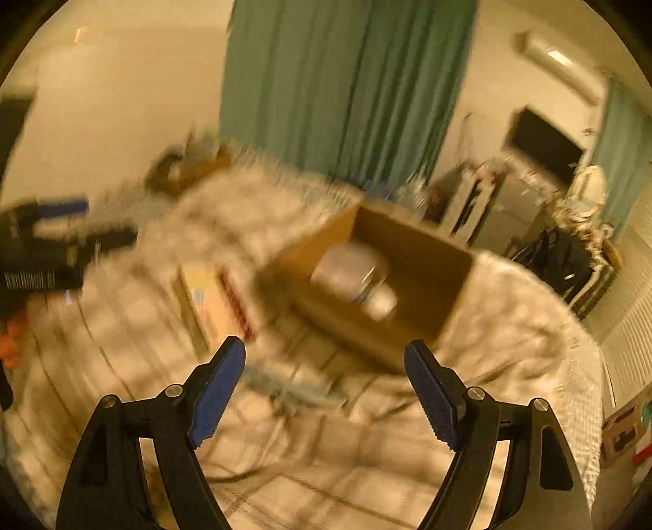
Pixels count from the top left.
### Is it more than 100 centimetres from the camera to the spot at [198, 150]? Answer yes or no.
No

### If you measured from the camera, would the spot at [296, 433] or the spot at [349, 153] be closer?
The spot at [296, 433]

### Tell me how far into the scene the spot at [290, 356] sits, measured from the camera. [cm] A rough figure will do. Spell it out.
Thirty-three centimetres

